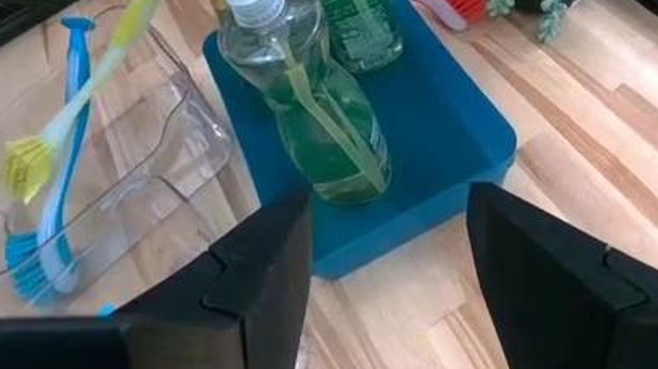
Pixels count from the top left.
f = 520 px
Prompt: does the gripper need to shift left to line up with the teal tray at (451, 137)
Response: no

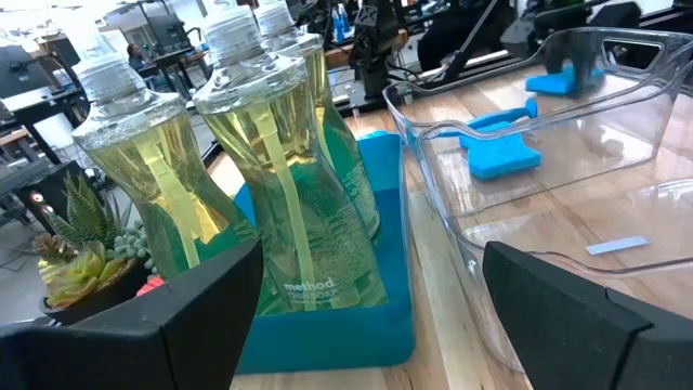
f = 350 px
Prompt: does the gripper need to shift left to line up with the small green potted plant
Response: yes

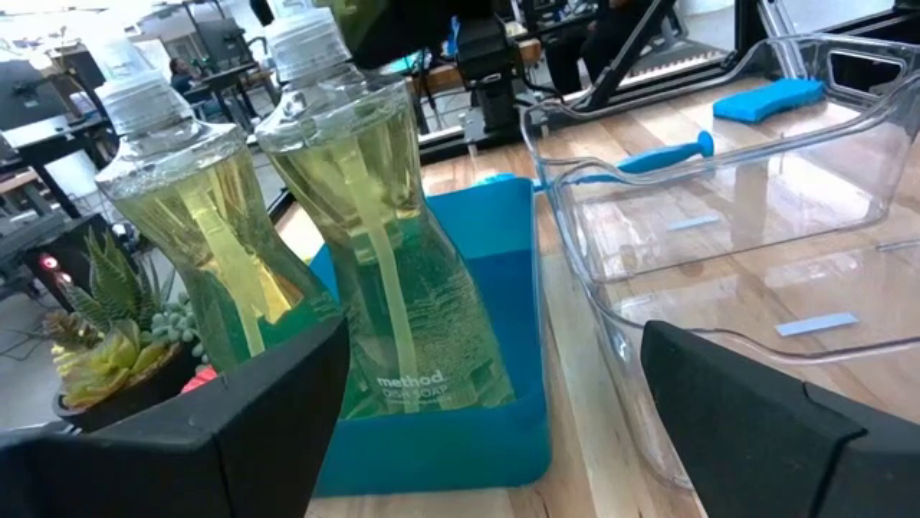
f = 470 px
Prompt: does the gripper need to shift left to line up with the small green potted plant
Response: yes

